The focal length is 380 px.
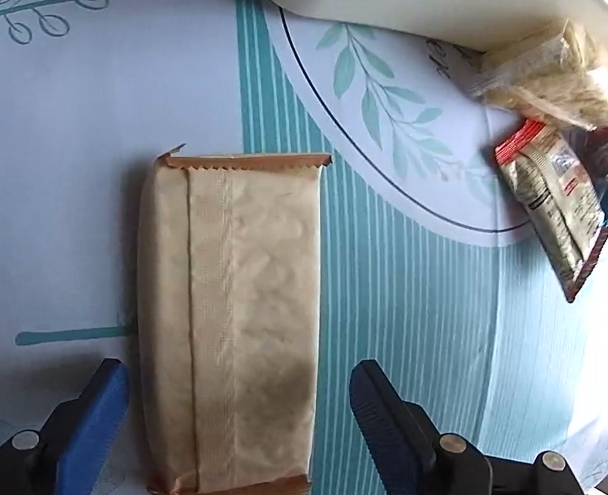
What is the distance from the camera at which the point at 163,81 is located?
108 millimetres

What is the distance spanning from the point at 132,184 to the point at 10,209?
1.67 inches

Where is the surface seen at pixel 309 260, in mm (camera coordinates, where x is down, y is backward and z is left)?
(4, -118, -2)

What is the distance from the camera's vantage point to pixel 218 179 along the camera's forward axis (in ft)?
0.351

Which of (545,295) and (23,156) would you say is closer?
(23,156)

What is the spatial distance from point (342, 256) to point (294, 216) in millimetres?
24

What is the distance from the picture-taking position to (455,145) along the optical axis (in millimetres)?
144

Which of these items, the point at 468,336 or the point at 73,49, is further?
the point at 468,336

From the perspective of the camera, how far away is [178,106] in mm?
110

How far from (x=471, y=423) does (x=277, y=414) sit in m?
0.101

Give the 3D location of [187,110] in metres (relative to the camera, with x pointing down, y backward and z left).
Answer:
(-0.044, -0.111, 0.035)

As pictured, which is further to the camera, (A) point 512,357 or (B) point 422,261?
(A) point 512,357

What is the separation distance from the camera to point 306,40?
123 millimetres

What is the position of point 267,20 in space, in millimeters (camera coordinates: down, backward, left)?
(-82, -119, 10)

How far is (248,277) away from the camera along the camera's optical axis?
0.364 ft

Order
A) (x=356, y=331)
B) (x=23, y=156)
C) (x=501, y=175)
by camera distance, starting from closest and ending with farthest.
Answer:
(x=23, y=156), (x=356, y=331), (x=501, y=175)

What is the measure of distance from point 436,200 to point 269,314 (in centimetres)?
7.8

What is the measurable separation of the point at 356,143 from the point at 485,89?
0.076 meters

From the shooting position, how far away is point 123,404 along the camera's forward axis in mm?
93

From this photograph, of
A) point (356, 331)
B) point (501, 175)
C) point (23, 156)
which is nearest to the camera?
point (23, 156)

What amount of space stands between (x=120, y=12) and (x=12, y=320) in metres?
0.112

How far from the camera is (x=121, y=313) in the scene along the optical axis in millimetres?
105

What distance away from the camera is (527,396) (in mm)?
167
